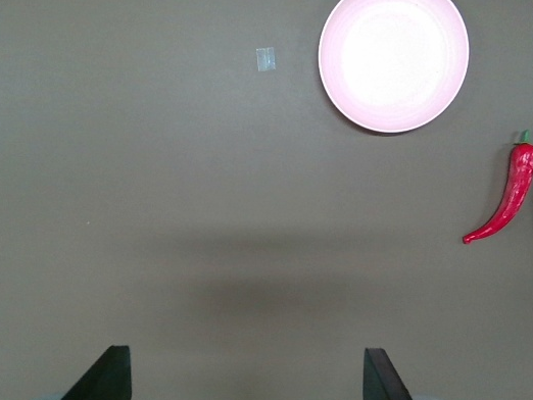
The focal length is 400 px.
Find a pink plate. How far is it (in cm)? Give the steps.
Position in the image: (394, 48)
Endpoints: (319, 54), (468, 54)
Span in the image = 468 - 319 = 149 px
Actual span ≈ 19.5 cm
Distance from the camera = focal length · actual span / span in the image = 400 · 19.5 / 149 = 52.3 cm
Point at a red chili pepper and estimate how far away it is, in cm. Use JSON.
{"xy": [526, 153], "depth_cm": 52.8}
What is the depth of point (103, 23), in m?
0.535
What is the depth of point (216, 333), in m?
0.604
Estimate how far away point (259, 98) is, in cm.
54.8
